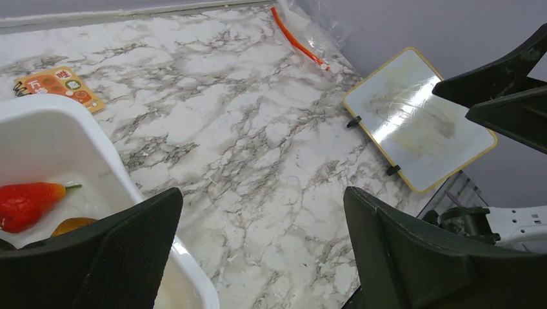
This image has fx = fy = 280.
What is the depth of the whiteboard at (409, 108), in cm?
64.5
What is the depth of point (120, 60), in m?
0.532
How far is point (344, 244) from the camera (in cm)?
53.1
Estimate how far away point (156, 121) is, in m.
0.500
